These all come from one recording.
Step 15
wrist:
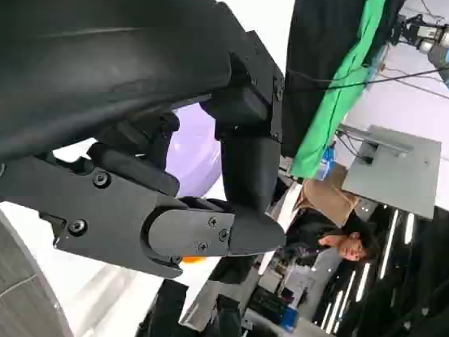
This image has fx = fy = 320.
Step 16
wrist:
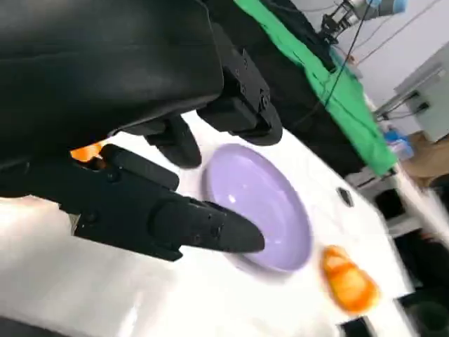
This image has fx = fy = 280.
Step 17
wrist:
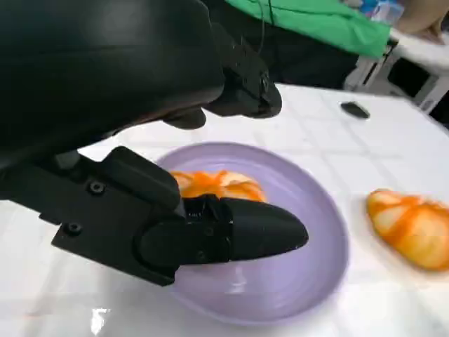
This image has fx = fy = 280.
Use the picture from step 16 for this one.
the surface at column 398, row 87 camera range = 141.6 centimetres.
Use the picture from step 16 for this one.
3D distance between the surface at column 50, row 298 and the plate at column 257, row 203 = 28.5 centimetres.
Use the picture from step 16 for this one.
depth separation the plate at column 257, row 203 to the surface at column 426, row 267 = 95.6 centimetres.
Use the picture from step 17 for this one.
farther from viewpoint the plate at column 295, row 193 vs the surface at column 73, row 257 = The plate at column 295, row 193.
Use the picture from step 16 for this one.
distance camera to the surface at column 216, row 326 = 25.9 centimetres.
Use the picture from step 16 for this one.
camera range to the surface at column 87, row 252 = 22.0 centimetres.
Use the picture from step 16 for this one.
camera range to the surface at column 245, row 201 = 40.0 centimetres.
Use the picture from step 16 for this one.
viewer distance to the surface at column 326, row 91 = 80.4 centimetres.
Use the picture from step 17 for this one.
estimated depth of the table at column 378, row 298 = 24.3 centimetres.
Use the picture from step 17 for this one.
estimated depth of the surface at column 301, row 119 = 46.5 centimetres.
